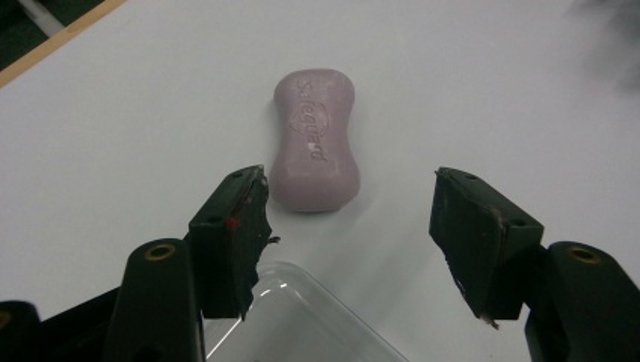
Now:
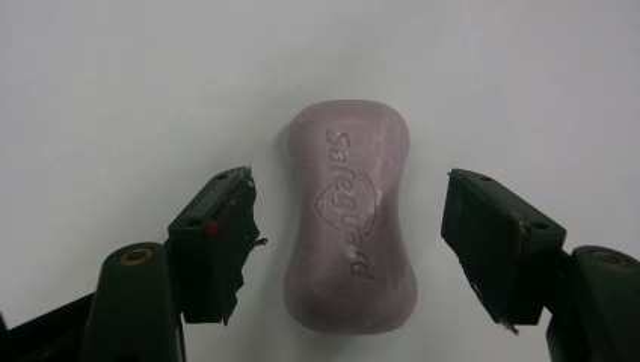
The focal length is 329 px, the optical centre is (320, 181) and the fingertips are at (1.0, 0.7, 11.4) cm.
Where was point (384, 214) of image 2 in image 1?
[334, 126]
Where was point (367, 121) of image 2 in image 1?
[323, 75]
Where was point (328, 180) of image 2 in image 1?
[297, 108]
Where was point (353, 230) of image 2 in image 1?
[313, 134]
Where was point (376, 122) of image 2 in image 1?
[329, 75]
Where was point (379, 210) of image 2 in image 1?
[330, 123]
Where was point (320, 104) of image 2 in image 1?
[293, 72]
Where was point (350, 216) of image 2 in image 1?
[311, 126]
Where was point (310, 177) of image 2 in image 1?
[286, 110]
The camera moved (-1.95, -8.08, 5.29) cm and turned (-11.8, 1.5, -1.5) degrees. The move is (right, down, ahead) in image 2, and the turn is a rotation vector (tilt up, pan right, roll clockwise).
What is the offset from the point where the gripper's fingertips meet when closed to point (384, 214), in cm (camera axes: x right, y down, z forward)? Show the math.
Same point in image 1: (334, 126)
Lens distortion: small
With the camera's turn undone = (334, 126) rotated by (11.8, -1.5, 1.5) degrees = (328, 53)
Disparity in y = 53 − 214 = -161 px
Pixels from centre = 53 − 181 = -128 px
Depth = (focal length × move down − pixels from centre × move ahead) ÷ disparity = (329 × (-8.08) − (-128) × 5.29) ÷ (-161) = (-2658.32 − (-677.12)) ÷ (-161) = -1981.2 ÷ (-161) = 12.3 cm
Right of the camera = (x − centre x) × depth ÷ focal length = (384 − 320) × 12.3 ÷ 329 = 2.4 cm
Down from the camera = (y − centre y) × depth ÷ focal length = (214 − 181) × 12.3 ÷ 329 = 1.2 cm
Offset = (right, down, depth) − fingertips = (2.4, 1.2, 12.3) − (1.0, 0.7, 11.4) = (1.4, 0.5, 0.9) cm
If I closed now, would that point be between the fingertips? maybe
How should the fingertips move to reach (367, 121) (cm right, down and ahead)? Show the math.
Same point in image 1: (323, 75)
Lens distortion: small
With the camera's turn undone = (323, 75) rotated by (11.8, -1.5, 1.5) degrees = (318, -6)
Disparity in y = -6 − 121 = -127 px
Pixels from centre = -6 − 181 = -187 px
Depth = (focal length × move down − pixels from centre × move ahead) ÷ disparity = (329 × (-8.08) − (-187) × 5.29) ÷ (-127) = (-2658.32 − (-989.23)) ÷ (-127) = -1669.09 ÷ (-127) = 13.1 cm
Right of the camera = (x − centre x) × depth ÷ focal length = (367 − 320) × 13.1 ÷ 329 = 1.9 cm
Down from the camera = (y − centre y) × depth ÷ focal length = (121 − 181) × 13.1 ÷ 329 = -2.4 cm
Offset = (right, down, depth) − fingertips = (1.9, -2.4, 13.1) − (1.0, 0.7, 11.4) = (0.9, -3.1, 1.7) cm
If I closed now, would that point be between the fingertips? no
